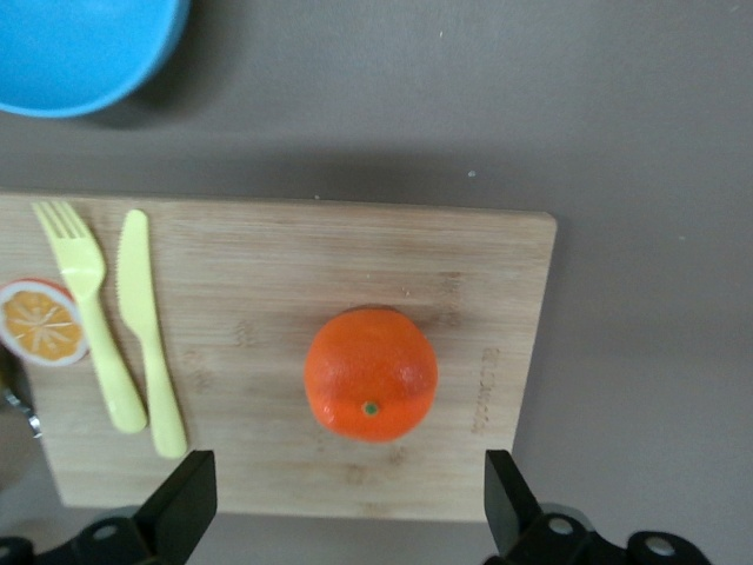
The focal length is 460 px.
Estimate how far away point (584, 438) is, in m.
0.331
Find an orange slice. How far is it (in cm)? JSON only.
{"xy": [41, 323], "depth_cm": 27.4}
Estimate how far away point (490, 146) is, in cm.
25.0
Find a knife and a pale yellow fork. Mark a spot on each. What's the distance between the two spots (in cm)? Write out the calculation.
Knife: at (147, 330), depth ≈ 27.6 cm
Pale yellow fork: at (84, 306), depth ≈ 26.5 cm
Gap in the image plane ≈ 3.5 cm
Depth gap = 27.6 − 26.5 = 1.1 cm
Straight-line distance = √(gap in the image plane² + depth gap²) = √(3.5² + 1.1²) = 3.7 cm
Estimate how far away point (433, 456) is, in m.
0.321
